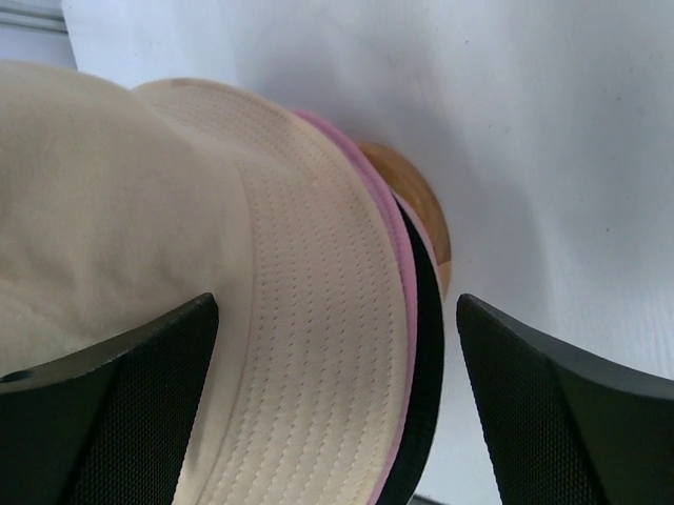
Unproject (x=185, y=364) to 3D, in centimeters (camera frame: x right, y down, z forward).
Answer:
(-4.5, 3.3, 12.4)

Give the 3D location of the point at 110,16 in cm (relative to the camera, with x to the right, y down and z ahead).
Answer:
(-31.4, -32.7, 57.3)

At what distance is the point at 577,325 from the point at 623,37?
136mm

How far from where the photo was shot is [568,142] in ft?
0.654

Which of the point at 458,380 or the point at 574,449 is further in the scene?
the point at 458,380

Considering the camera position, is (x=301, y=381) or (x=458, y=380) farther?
(x=458, y=380)

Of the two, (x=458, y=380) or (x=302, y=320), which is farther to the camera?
(x=458, y=380)

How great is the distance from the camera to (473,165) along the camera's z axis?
235 mm

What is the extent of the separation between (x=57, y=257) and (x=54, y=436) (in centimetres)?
7.0

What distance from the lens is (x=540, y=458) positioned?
0.298ft

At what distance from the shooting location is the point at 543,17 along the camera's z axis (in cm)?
19.8

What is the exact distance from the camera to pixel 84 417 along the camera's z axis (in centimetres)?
7.6

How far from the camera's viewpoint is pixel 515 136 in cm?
21.6

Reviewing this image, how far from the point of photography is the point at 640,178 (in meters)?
0.182

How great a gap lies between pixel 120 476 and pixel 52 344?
0.163 ft

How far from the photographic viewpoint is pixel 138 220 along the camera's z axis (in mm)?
134

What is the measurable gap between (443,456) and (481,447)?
34 millimetres

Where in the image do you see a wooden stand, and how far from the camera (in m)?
[421,195], 0.248 m

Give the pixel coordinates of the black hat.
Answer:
(427, 305)
